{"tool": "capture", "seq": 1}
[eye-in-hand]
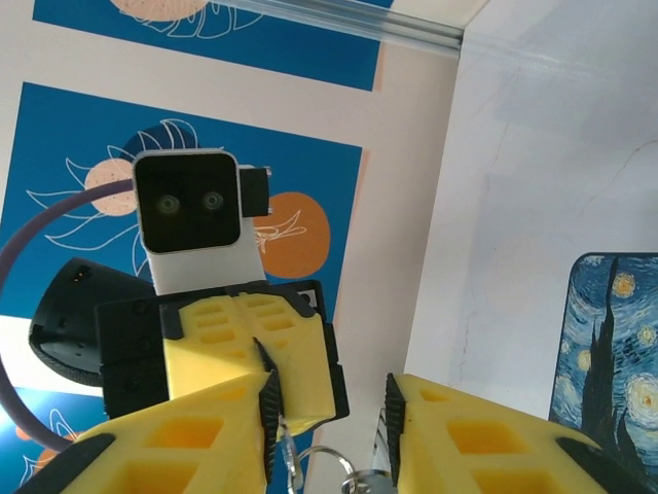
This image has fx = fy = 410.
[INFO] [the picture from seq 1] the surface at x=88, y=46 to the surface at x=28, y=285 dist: 43.8 centimetres
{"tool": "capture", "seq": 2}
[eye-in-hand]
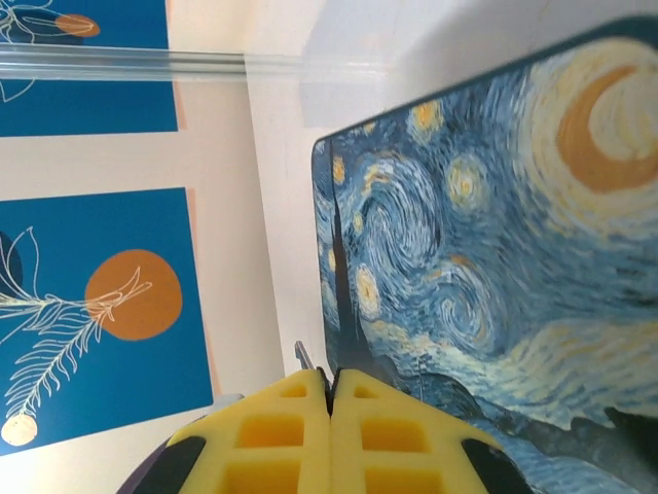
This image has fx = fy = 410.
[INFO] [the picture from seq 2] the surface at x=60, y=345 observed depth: 68.1 centimetres
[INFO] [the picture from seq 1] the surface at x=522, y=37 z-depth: 49.8 centimetres
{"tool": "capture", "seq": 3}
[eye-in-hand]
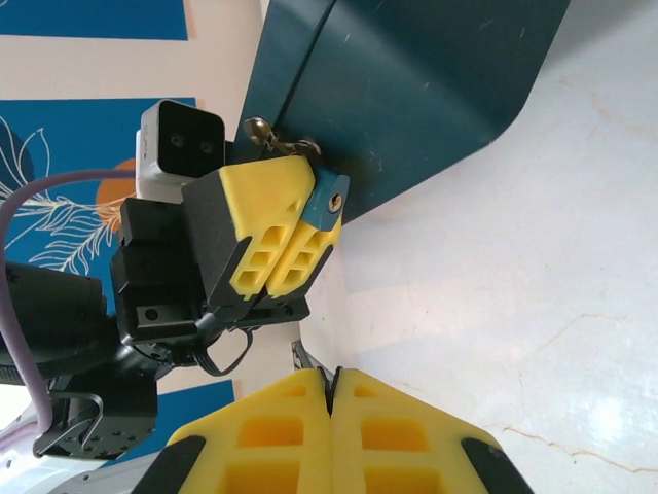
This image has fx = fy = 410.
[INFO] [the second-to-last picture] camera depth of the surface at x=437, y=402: 12.7 centimetres
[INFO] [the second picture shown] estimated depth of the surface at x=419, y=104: 11.6 centimetres
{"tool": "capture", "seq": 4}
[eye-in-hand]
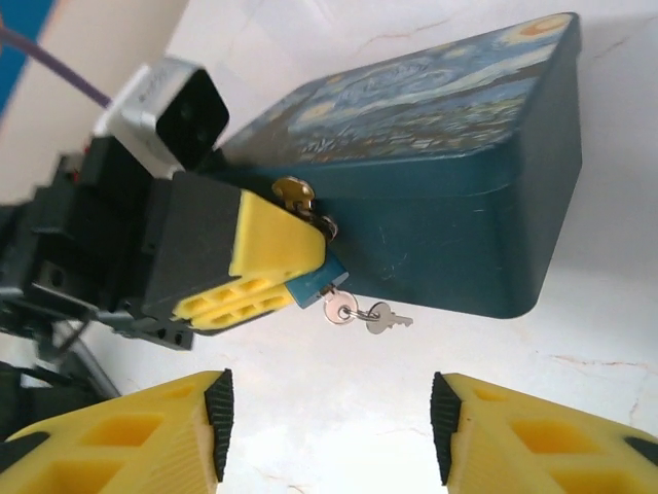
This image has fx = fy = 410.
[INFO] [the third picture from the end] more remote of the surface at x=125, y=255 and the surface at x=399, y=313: The surface at x=125, y=255
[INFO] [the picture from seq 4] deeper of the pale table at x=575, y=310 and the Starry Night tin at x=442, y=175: The pale table
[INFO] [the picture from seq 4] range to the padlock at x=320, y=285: 16.5 centimetres
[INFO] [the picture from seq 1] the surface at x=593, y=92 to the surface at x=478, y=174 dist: 20.3 centimetres
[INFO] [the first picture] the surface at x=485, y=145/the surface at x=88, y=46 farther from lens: The surface at x=88, y=46
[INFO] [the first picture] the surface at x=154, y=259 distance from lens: 17.5 centimetres
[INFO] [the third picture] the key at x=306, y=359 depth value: 72.0 centimetres
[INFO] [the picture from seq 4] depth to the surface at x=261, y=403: 30.9 centimetres
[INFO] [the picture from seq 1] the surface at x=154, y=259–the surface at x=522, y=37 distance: 52.5 centimetres
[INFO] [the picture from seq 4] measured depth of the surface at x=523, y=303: 14.9 centimetres
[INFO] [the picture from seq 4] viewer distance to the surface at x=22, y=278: 13.1 centimetres
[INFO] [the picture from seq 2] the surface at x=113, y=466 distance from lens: 69.5 centimetres
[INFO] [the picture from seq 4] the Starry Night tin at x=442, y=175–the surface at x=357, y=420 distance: 19.0 centimetres
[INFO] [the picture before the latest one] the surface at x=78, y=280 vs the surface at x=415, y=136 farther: The surface at x=78, y=280
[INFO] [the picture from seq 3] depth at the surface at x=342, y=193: 16.9 centimetres
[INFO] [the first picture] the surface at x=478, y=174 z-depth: 55.4 centimetres
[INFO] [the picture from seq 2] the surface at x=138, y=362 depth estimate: 71.8 centimetres
